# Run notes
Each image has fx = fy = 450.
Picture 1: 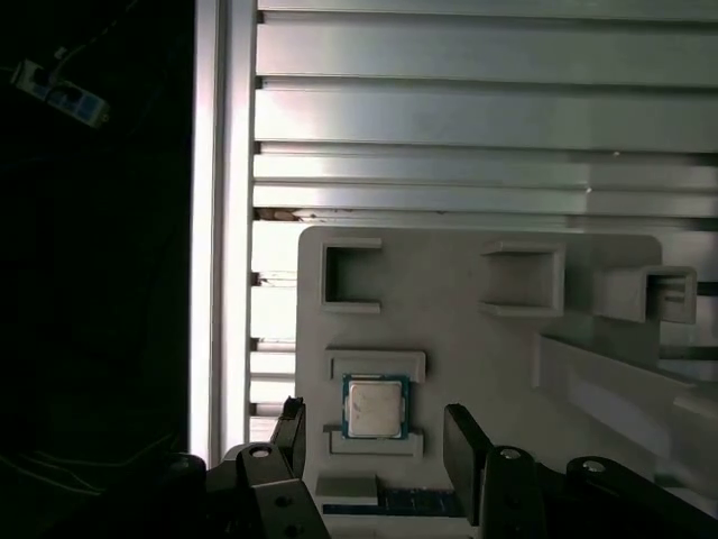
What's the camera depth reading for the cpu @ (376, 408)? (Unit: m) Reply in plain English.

The image puts the cpu @ (376, 408) at a depth of 0.251 m.

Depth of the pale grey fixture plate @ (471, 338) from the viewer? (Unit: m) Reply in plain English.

The camera depth at the pale grey fixture plate @ (471, 338) is 0.264 m.

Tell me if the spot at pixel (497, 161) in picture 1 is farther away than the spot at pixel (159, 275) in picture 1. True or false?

False.

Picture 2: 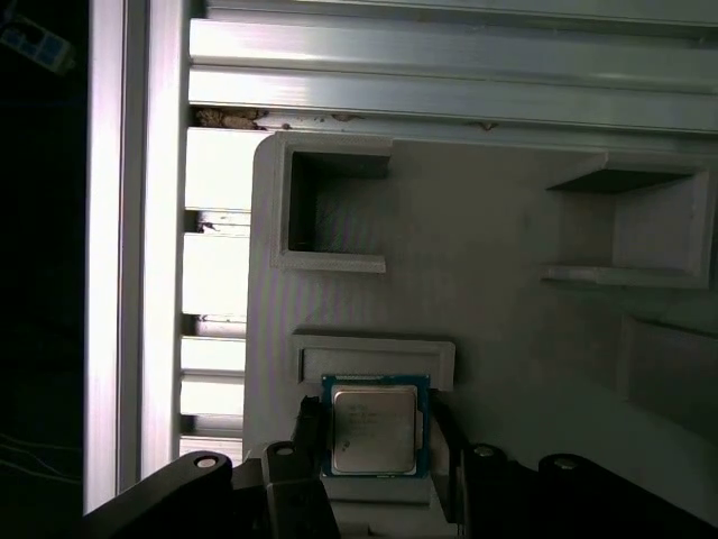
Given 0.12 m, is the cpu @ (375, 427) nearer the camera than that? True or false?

False.

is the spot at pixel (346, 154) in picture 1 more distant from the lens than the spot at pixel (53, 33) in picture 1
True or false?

False.

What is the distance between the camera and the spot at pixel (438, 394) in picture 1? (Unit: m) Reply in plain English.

In camera coordinates, the spot at pixel (438, 394) in picture 1 has a depth of 0.264 m.

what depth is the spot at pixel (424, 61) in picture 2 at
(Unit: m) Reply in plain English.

Along the camera's viewing axis, the spot at pixel (424, 61) in picture 2 is 0.169 m out.

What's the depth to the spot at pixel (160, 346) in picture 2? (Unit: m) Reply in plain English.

From where the picture was taken, the spot at pixel (160, 346) in picture 2 is about 0.174 m away.

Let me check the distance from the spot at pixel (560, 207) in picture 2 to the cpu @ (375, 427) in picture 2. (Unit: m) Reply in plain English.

The real-world distance between the spot at pixel (560, 207) in picture 2 and the cpu @ (375, 427) in picture 2 is approximately 0.105 m.

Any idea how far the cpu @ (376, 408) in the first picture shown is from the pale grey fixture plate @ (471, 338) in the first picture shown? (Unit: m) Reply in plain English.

The estimated distance from the pale grey fixture plate @ (471, 338) in the first picture shown to the cpu @ (376, 408) in the first picture shown is 0.070 m.

